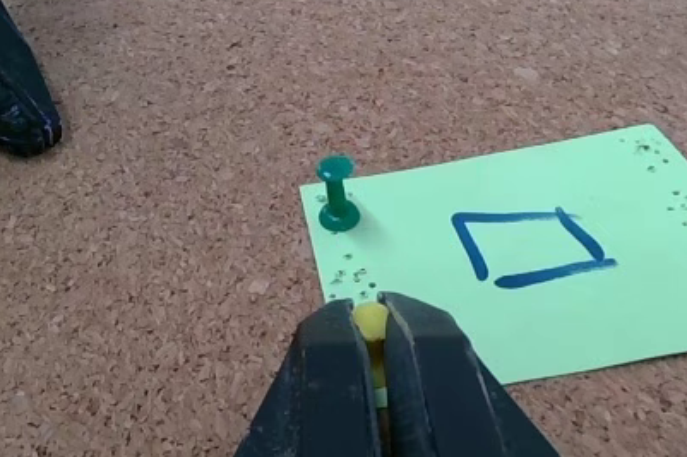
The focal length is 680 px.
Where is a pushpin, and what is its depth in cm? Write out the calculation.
Pixel: (340, 214)
Edge pixels: (336, 156), (339, 231)
Span in the image = √((339 − 336)² + (231 − 156)²) = 75 px
True span ≈ 1.4 cm
Depth = focal length × true span ÷ span in the image = 680 × 1.4 ÷ 75 = 12.7 cm
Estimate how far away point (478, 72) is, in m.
0.161
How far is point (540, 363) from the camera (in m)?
0.107
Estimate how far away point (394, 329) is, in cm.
8.9
